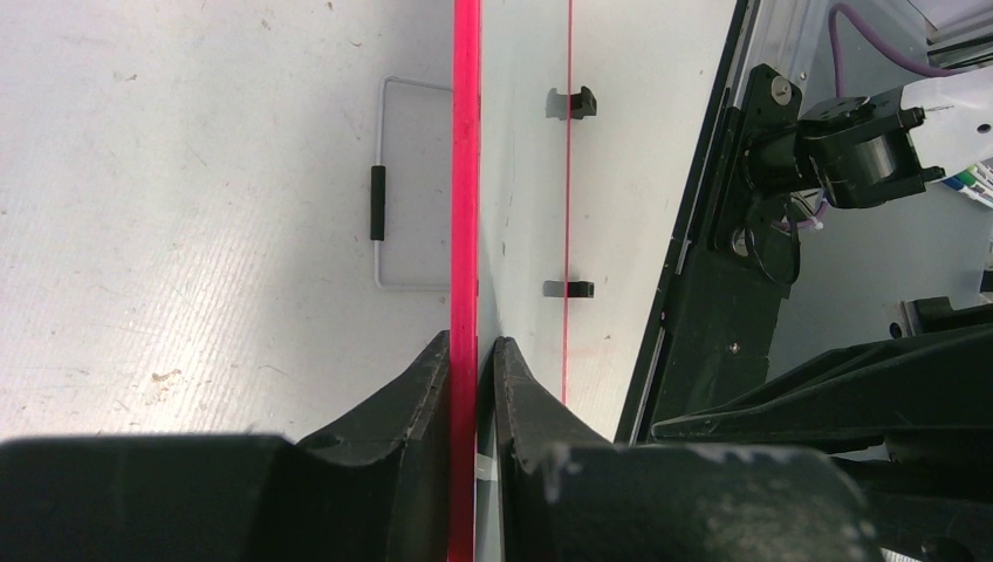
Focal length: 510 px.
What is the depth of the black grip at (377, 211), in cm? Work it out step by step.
Physical size: about 5.3 cm
Opposite edges: (377, 239), (379, 165)
Apparent size = sqrt((379 - 377)^2 + (239 - 165)^2) = 74 px
Depth = focal length * physical size / apparent size = 510 * 5.3 / 74 = 36.5 cm
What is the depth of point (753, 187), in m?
0.49
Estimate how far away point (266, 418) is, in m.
0.34
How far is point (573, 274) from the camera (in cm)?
43.2
